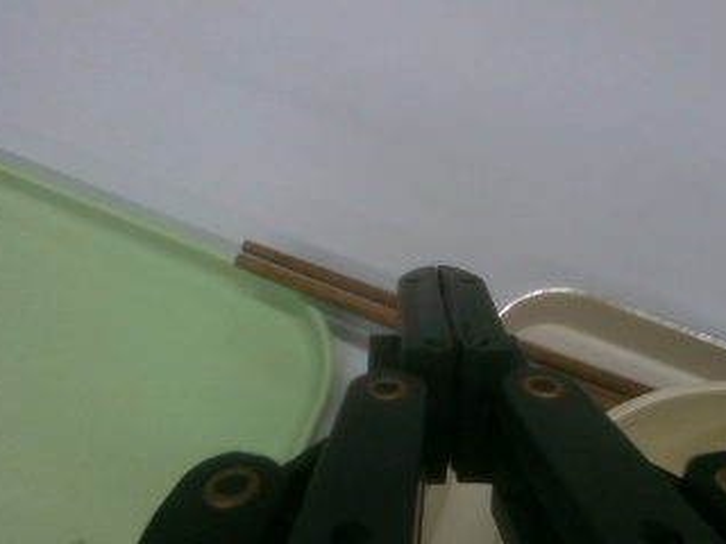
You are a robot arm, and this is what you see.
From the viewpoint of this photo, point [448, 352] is 75mm away.
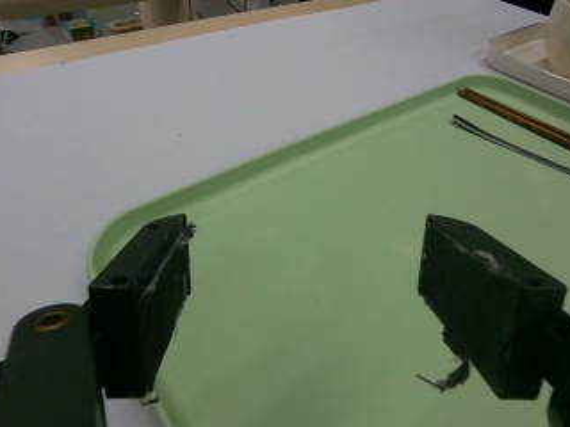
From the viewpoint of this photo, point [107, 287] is 68mm away.
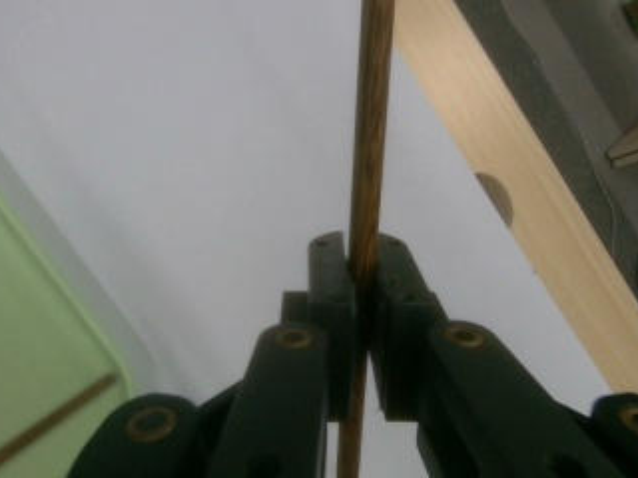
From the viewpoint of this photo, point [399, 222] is 247mm away.
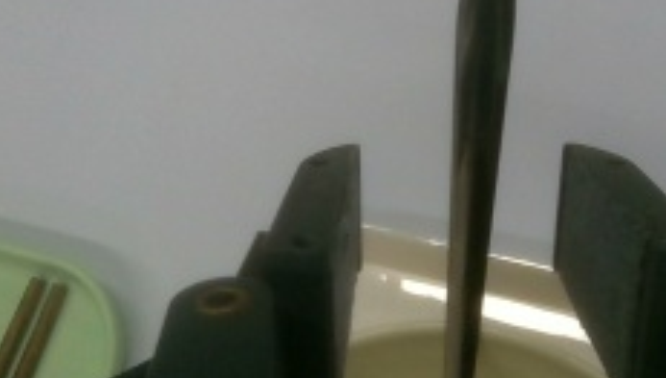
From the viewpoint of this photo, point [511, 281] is 185mm away.
